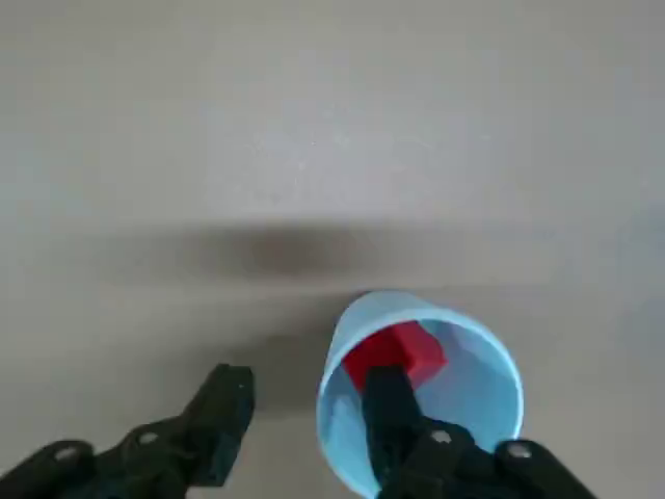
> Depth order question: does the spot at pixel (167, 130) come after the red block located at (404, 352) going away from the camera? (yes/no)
yes
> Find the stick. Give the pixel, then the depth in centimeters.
stick not found
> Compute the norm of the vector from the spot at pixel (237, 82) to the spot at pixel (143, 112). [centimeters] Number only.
5.1
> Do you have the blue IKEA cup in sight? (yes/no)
yes
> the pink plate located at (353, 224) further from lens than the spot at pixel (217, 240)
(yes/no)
no pink plate in this image
